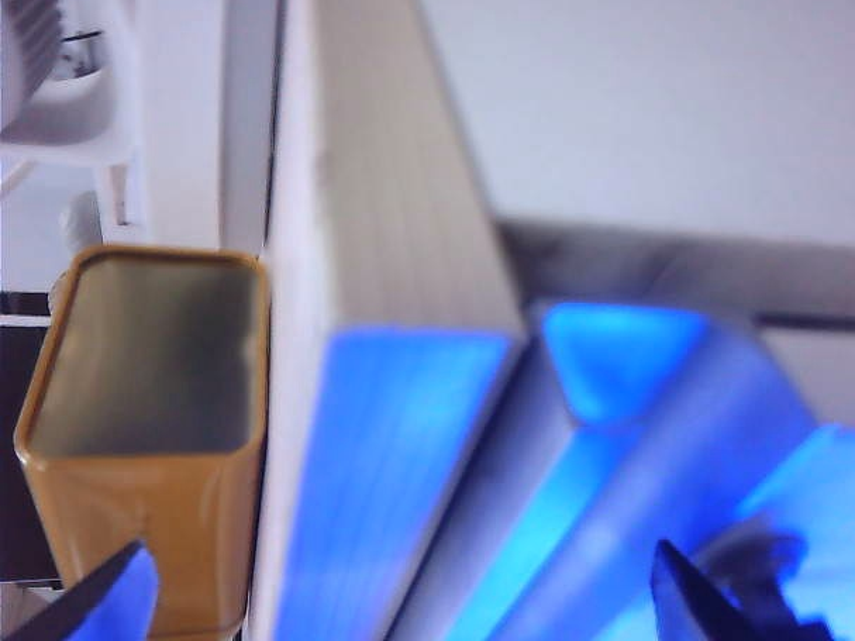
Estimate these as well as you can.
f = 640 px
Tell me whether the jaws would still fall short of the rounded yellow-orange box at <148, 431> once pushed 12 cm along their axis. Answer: no
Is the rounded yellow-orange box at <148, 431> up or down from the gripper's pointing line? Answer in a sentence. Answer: It's down.
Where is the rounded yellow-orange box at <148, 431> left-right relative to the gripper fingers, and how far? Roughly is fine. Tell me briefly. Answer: Probably 8 cm left.
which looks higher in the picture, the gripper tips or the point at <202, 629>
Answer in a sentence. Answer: In the picture, the gripper tips appear higher than the point at <202, 629>.
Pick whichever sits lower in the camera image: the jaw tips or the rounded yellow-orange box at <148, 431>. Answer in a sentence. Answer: In the camera image, the jaw tips appear lower than the rounded yellow-orange box at <148, 431>.
